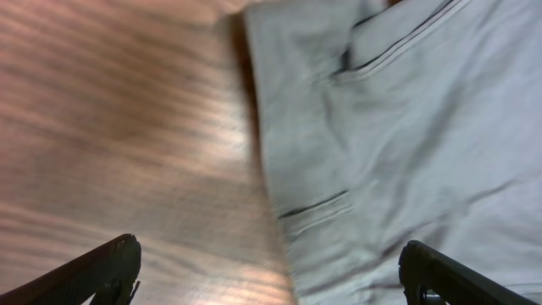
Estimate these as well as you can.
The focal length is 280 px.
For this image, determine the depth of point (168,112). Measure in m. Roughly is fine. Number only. 0.14
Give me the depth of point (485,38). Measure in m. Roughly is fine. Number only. 0.18
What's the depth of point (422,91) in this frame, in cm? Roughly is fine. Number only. 17
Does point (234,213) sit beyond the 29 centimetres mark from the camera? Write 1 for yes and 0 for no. 0
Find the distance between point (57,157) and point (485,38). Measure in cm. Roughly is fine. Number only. 26
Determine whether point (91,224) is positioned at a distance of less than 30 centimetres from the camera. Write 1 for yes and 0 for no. 1
